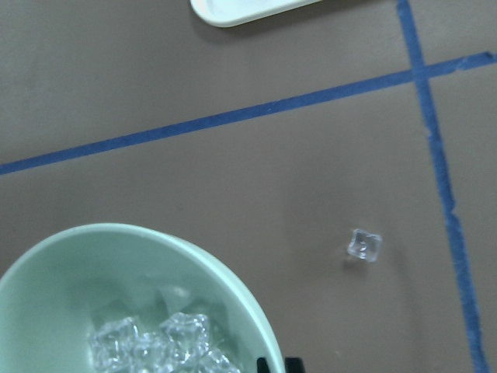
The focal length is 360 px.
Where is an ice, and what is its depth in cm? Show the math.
Pixel: (365, 246)
Opposite edges: (351, 240), (379, 250)
Size in pixels = √((379 − 351)² + (250 − 240)²) = 30 px
True size ≈ 2.1 cm
Distance from the camera = focal length × true size ÷ size in pixels = 360 × 2.1 ÷ 30 = 25.2 cm
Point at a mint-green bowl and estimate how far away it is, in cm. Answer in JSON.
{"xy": [92, 275], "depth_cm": 18.5}
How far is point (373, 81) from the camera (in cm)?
27.6
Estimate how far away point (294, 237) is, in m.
0.28
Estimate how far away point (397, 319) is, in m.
0.25
